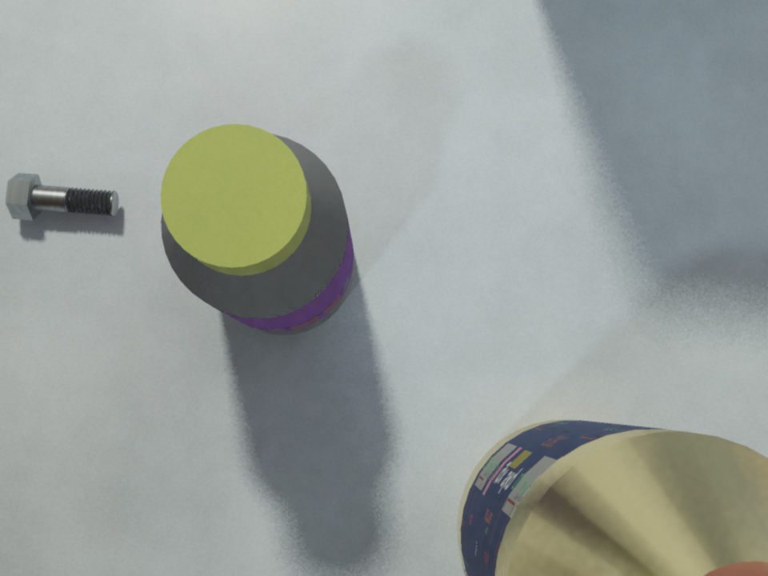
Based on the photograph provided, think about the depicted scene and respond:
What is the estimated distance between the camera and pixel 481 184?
30.5cm

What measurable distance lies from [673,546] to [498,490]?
0.253ft

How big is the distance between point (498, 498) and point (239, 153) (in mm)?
97

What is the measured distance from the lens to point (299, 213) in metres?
0.199

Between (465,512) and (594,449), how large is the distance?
0.093 meters

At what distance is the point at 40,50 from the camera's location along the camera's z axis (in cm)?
31.0

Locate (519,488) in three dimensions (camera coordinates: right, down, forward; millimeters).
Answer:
(29, 43, 207)

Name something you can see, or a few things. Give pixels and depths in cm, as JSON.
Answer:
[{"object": "bolt", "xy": [55, 198], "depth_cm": 29.4}]

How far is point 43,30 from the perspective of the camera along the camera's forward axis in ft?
1.018

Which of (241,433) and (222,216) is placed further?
(241,433)

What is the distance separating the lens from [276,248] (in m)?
0.199

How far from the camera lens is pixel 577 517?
0.567 ft

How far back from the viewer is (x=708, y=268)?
30.2 centimetres

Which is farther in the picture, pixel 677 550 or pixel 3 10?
pixel 3 10

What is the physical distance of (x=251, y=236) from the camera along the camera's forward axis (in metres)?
0.199

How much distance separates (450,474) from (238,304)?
10.3cm

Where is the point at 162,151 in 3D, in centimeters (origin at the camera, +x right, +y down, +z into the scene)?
(-7.0, -4.3, 30.6)
